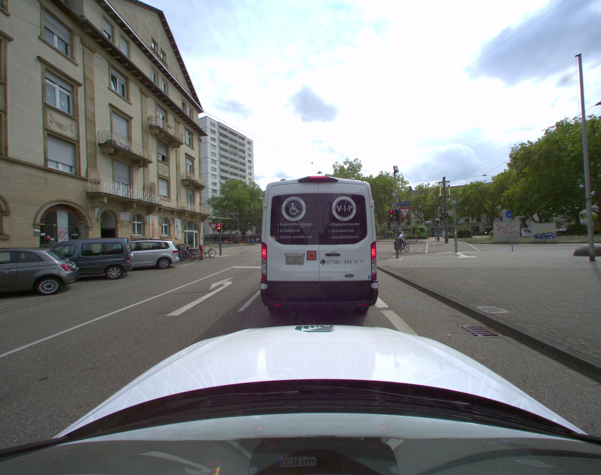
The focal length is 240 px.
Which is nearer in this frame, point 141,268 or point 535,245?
point 141,268

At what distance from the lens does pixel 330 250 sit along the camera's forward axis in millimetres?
3825

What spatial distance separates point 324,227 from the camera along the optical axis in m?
3.82

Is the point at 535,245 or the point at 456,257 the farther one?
the point at 535,245

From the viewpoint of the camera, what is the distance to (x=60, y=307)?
654 centimetres

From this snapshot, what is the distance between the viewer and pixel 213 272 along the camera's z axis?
11.9 meters

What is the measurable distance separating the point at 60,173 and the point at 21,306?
11.2 meters

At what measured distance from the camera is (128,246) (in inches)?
433

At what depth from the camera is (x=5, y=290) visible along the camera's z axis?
300 inches

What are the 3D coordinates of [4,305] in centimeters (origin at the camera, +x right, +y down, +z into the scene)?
(-810, 184, 693)

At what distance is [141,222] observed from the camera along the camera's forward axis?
69.1 feet

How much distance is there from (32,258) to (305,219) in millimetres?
10618

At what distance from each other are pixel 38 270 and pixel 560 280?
15105 mm

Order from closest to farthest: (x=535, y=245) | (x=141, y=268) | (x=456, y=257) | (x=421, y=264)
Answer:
(x=421, y=264), (x=456, y=257), (x=141, y=268), (x=535, y=245)

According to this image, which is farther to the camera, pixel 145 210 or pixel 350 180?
pixel 145 210

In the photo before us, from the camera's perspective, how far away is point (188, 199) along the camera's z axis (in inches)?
1142

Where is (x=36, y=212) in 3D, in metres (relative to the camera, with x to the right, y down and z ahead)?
(-13.86, -1.33, 13.16)

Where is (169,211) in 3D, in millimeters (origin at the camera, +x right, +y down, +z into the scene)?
(-13245, -2663, 24799)

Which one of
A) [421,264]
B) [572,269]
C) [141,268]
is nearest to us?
[572,269]

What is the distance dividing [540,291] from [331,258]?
5.02 metres

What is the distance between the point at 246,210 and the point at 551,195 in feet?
227

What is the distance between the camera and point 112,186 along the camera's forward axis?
1678 centimetres

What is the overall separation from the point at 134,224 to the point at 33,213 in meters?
7.29
